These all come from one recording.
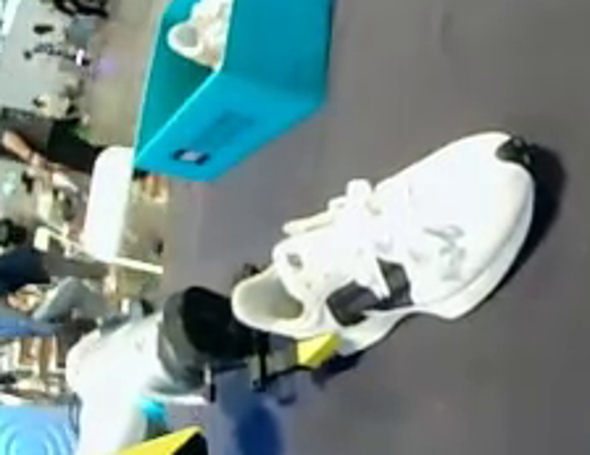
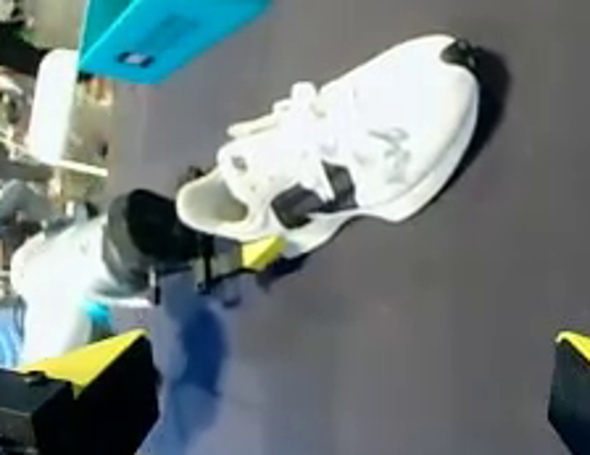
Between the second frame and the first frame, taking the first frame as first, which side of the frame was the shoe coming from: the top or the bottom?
The bottom
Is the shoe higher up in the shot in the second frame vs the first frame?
Yes
